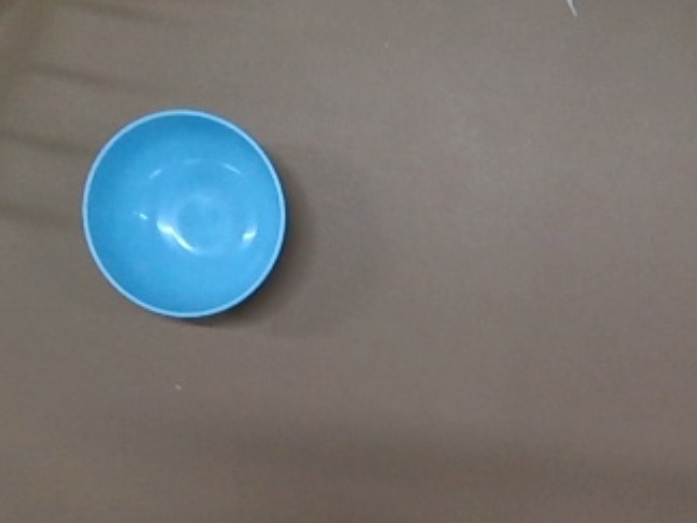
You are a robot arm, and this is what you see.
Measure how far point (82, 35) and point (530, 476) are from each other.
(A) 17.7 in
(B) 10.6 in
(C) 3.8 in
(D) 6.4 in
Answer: A
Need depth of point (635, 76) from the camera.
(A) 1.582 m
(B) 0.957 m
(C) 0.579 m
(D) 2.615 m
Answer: C
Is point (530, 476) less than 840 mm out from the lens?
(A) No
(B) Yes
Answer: B
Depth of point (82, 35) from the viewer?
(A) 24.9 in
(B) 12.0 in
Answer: A
